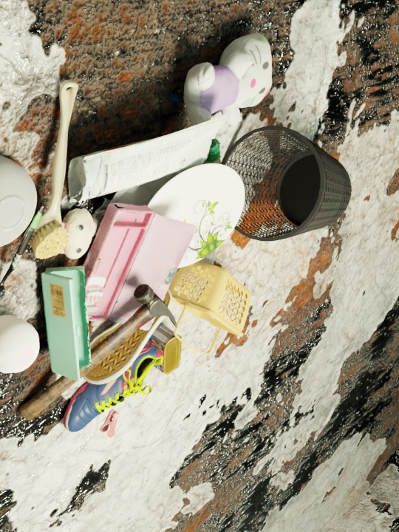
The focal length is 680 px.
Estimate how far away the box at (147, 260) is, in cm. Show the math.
Edges: (146, 206), (99, 320)
Actual size ≈ 21.8 cm
Apparent size = √((146 - 99)² + (320 - 206)²) = 123 px
Depth = focal length · actual size / apparent size = 680 · 21.8 / 123 = 120.5 cm
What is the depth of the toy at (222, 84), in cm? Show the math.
Edges: (183, 91), (271, 63)
Actual size ≈ 16.0 cm
Apparent size = √((271 - 183)² + (91 - 63)²) = 92 px
Depth = focal length · actual size / apparent size = 680 · 16.0 / 92 = 118.3 cm
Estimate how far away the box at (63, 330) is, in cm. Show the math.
Edges: (64, 266), (72, 379)
Actual size ≈ 18.8 cm
Apparent size = √((72 - 64)² + (379 - 266)²) = 113 px
Depth = focal length · actual size / apparent size = 680 · 18.8 / 113 = 113.1 cm
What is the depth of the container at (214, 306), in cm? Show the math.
Edges: (205, 262), (205, 353)
Actual size ≈ 18.8 cm
Apparent size = 353 - 262 = 91 px
Depth = focal length · actual size / apparent size = 680 · 18.8 / 91 = 140.5 cm
